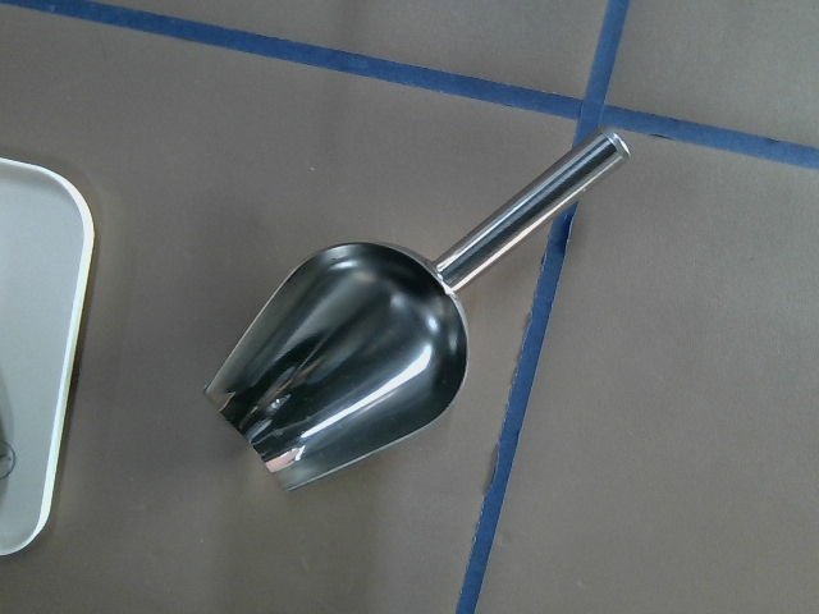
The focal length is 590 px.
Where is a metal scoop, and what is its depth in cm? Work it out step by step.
Position in the image: (348, 363)
Edge pixels: (251, 441), (613, 133)
Apparent size = √((613 - 251)² + (441 - 133)²) = 475 px
True size ≈ 23.8 cm
Distance from the camera = focal length × true size / apparent size = 590 × 23.8 / 475 = 29.6 cm
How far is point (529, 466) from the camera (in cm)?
31.9
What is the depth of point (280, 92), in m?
0.310
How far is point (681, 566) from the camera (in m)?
0.318
